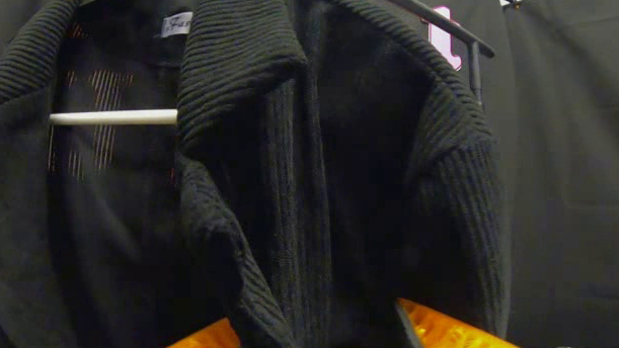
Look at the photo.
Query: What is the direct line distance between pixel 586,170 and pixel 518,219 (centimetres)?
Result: 34.2
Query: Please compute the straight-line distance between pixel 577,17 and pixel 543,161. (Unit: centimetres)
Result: 70.5
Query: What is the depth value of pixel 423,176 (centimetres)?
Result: 12.9
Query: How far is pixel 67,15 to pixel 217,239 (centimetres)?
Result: 17.5
